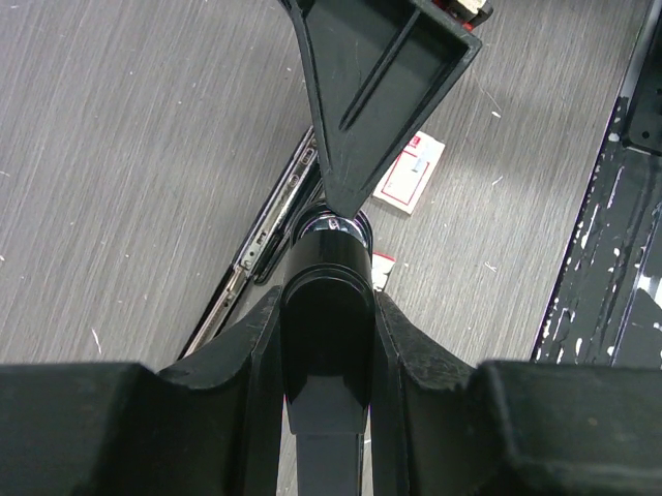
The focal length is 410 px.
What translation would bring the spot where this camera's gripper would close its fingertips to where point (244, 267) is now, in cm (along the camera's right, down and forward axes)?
(-7.1, -0.2, 19.3)

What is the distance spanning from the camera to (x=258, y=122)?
1.235ft

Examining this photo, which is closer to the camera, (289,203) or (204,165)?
(289,203)

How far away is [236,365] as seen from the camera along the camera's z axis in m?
0.077

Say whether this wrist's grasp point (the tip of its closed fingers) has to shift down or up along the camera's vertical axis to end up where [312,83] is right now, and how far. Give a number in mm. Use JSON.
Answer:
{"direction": "up", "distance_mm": 80}

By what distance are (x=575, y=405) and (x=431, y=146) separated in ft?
1.118

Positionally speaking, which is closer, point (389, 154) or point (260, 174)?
point (389, 154)

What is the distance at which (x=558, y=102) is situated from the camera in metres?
0.363

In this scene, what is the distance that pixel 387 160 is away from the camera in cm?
16.3

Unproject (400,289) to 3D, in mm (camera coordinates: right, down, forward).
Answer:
(62, 36, 361)

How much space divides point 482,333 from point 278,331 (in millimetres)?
287

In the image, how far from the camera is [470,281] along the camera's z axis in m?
0.358

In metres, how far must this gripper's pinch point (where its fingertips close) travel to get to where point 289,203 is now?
0.204

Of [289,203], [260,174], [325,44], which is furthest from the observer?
[260,174]

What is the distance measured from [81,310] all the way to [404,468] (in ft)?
1.280

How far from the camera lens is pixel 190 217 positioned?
375 mm

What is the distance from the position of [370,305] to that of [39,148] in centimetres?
41.4

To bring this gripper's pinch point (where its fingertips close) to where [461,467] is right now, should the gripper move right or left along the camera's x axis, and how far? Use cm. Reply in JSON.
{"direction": "right", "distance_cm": 1.9}

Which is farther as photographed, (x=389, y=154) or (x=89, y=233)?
(x=89, y=233)

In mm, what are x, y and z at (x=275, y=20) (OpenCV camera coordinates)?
(-52, -218, 381)

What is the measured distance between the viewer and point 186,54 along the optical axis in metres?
0.384

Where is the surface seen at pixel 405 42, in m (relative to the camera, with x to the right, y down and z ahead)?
(0.028, -0.076, 0.148)

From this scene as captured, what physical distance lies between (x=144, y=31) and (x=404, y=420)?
442 mm

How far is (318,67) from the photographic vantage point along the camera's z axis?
15.4 centimetres

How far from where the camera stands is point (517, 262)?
14.06 inches

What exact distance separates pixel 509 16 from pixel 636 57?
11.9cm

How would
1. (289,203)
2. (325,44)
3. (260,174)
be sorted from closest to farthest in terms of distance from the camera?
(325,44)
(289,203)
(260,174)
